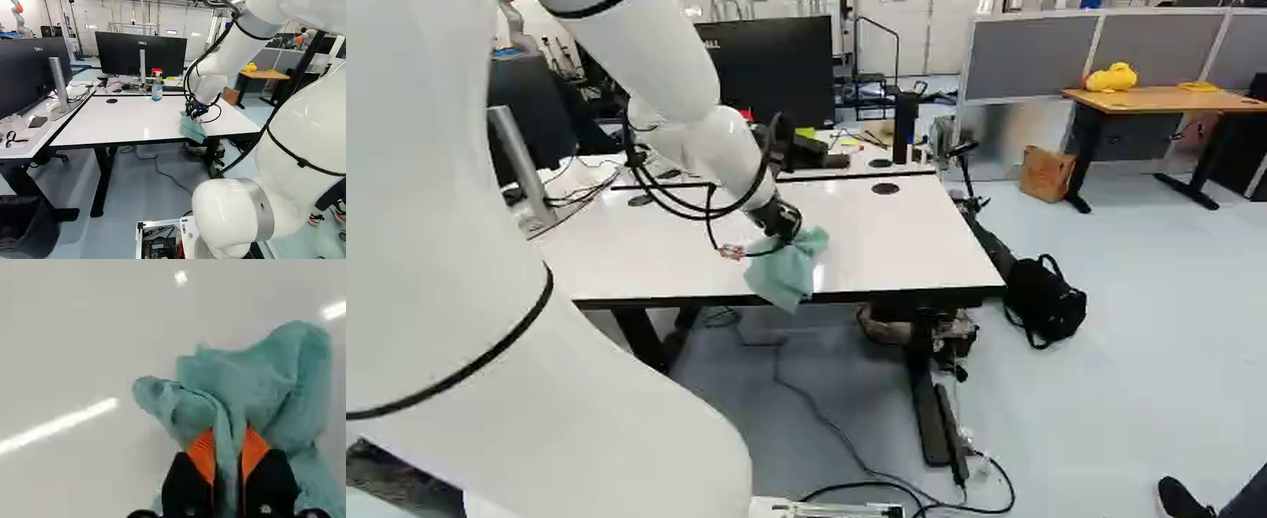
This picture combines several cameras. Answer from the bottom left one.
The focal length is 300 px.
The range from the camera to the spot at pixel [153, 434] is 27.0 cm.
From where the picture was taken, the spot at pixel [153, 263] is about 32.4 cm away.
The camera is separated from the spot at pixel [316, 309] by 24.6 cm.
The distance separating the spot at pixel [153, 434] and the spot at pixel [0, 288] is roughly 27.1 cm.
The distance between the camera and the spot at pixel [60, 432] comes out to 30.4 cm.
